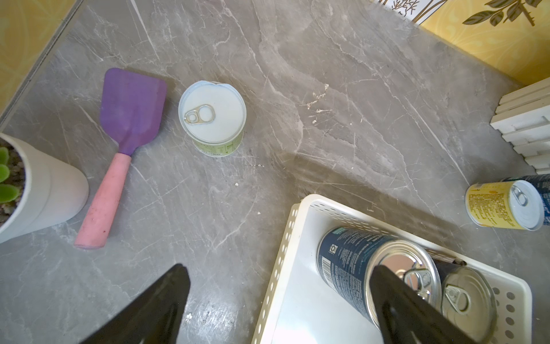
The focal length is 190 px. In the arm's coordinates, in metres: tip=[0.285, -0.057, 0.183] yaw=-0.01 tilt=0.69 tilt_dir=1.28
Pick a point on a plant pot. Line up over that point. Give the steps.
Plant pot: at (54, 197)
Where the gripper would land: (247, 230)
Error right in the image ≈ -0.186 m
Error up in the image ≈ 0.040 m
Image right, in the arm's axes = (cos(yaw), sin(yaw)) = (cos(-0.01), sin(-0.01)) = (1.000, -0.010)
Image up, in the arm's axes = (-sin(yaw), cos(yaw)) = (0.010, 1.000)
Move = error right × image right + error up × image up = -0.186 × (1.000, -0.010) + 0.040 × (0.010, 1.000) = (-0.186, 0.042) m
New position = tip + move = (0.285, -0.057) + (-0.186, 0.042) = (0.099, -0.015) m
Length of the move = √((-0.186)² + 0.042²) = 0.191 m
Lined up to begin with (within 0.02 m)? 0.191 ≥ 0.02, so no
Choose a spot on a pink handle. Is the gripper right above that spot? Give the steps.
Pink handle: at (92, 235)
Where the gripper would land: (247, 230)
Error right in the image ≈ -0.166 m
Error up in the image ≈ 0.003 m
Image right, in the arm's axes = (cos(yaw), sin(yaw)) = (cos(-0.01), sin(-0.01)) = (1.000, -0.010)
Image up, in the arm's axes = (-sin(yaw), cos(yaw)) = (0.010, 1.000)
Move = error right × image right + error up × image up = -0.166 × (1.000, -0.010) + 0.003 × (0.010, 1.000) = (-0.166, 0.005) m
New position = tip + move = (0.285, -0.057) + (-0.166, 0.005) = (0.119, -0.052) m
Length of the move = √((-0.166)² + 0.005²) = 0.166 m
Lined up (within 0.02 m)? 0.166 ≥ 0.02, so no
